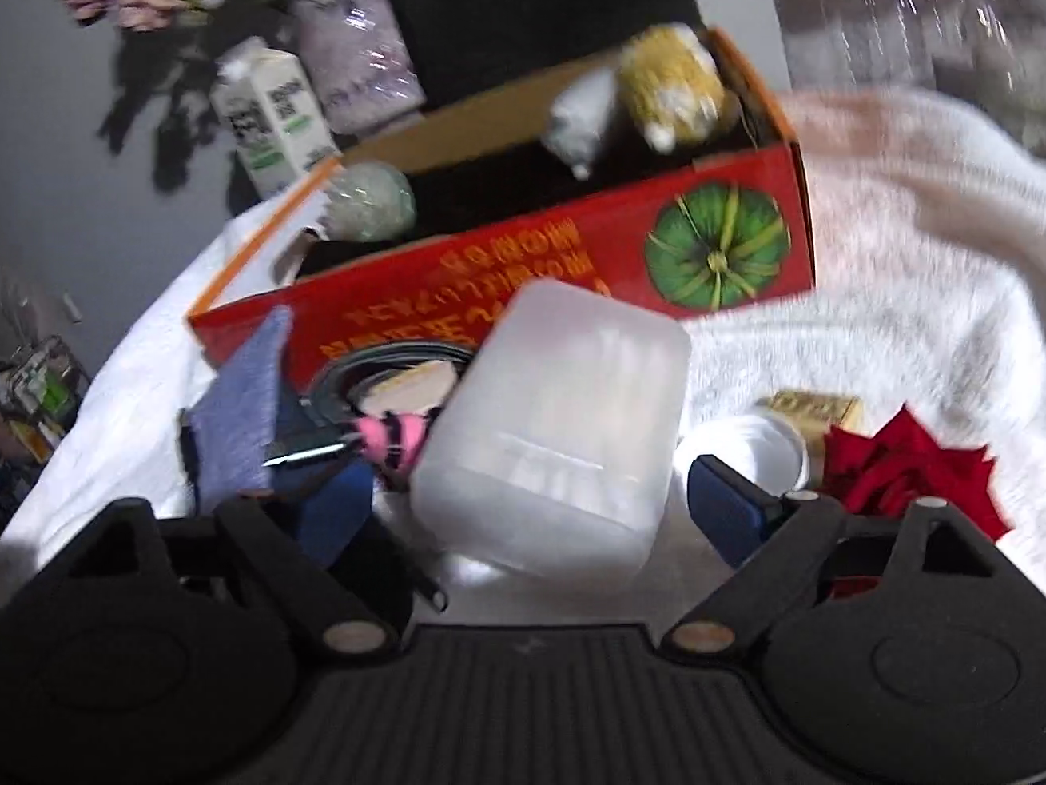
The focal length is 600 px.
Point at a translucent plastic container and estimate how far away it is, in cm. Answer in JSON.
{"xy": [545, 469], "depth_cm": 14.7}
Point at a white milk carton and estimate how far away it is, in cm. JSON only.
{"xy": [260, 93], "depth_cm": 51.9}
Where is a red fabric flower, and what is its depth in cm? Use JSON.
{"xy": [873, 476], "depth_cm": 12.3}
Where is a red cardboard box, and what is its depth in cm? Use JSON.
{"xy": [713, 231], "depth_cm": 22.0}
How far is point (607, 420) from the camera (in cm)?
15.6
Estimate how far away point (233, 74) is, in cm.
51.7
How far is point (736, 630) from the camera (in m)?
0.057
